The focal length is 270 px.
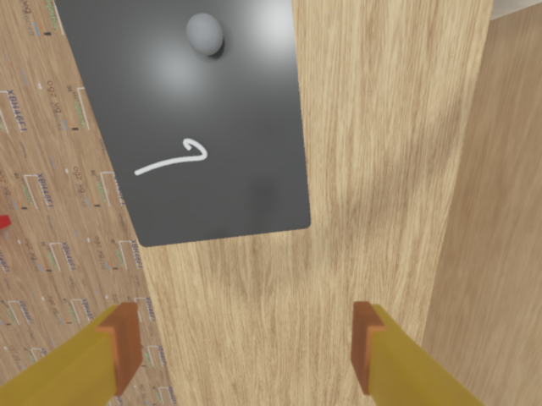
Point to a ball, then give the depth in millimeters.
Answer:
[204, 34], 307 millimeters

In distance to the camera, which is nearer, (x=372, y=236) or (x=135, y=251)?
(x=372, y=236)

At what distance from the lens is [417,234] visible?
0.442 m

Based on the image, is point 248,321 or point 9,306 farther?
point 9,306

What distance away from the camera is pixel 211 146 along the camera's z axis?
1.293 feet

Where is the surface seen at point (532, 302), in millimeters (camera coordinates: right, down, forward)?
(448, 170, 468)

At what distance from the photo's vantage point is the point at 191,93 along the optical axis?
0.369 metres

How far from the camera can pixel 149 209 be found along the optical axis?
43.0 cm

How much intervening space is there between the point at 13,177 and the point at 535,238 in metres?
1.601

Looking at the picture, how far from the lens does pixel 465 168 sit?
2.041 feet

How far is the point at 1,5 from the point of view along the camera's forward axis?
2.874ft

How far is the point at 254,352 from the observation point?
21.21 inches

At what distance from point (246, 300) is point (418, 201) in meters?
0.333

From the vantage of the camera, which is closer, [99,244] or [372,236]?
[372,236]

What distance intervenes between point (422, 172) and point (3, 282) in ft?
5.736

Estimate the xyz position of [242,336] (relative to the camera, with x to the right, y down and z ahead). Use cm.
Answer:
(-5.4, 25.6, 52.4)

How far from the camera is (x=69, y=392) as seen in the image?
7.4 cm

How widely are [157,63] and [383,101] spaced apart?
304mm
